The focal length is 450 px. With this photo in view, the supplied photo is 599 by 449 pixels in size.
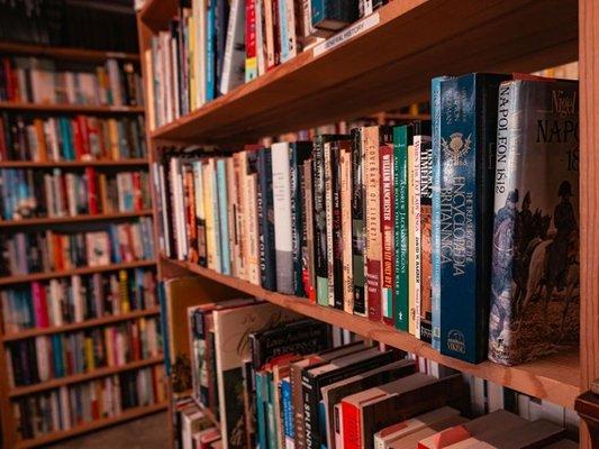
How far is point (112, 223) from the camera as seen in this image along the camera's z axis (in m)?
2.75

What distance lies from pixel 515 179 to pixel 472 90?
0.32ft

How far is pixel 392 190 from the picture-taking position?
591 millimetres

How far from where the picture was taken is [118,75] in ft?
8.49

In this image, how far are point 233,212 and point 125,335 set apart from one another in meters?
2.00

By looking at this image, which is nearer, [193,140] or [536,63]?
[536,63]

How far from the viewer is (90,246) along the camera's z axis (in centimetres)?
253

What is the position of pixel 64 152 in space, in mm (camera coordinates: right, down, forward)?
(-1310, -404, 2441)

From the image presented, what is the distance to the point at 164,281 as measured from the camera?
141cm

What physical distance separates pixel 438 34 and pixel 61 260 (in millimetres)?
2450

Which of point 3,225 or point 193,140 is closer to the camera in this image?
point 193,140

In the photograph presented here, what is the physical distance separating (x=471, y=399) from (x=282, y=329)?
0.43m

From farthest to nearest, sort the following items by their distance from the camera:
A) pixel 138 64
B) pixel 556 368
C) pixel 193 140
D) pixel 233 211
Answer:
pixel 138 64 > pixel 193 140 > pixel 233 211 > pixel 556 368

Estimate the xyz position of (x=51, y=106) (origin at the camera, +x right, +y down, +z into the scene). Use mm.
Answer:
(-1346, -642, 2369)

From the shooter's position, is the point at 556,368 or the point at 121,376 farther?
the point at 121,376

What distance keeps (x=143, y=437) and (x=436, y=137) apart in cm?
260

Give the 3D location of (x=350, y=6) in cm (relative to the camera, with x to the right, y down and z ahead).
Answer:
(7, -30, 62)

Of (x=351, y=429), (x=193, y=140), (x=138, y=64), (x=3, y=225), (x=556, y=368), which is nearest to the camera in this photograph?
(x=556, y=368)

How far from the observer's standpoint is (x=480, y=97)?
17.7 inches

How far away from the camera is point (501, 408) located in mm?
779

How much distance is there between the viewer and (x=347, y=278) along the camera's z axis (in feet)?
2.25

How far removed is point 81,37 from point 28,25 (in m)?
0.28

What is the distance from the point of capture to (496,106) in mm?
451
